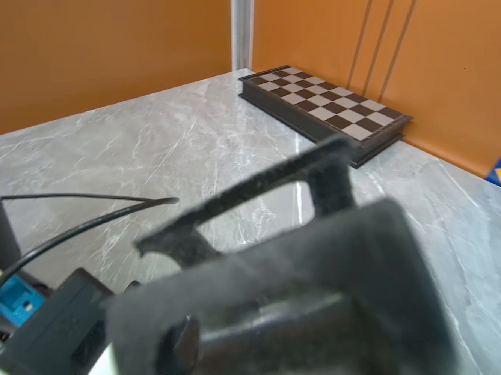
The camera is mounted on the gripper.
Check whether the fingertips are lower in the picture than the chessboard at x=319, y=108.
yes
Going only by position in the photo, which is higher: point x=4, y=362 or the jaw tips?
the jaw tips
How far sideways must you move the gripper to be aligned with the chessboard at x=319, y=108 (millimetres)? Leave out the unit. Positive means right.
127
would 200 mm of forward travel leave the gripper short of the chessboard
yes
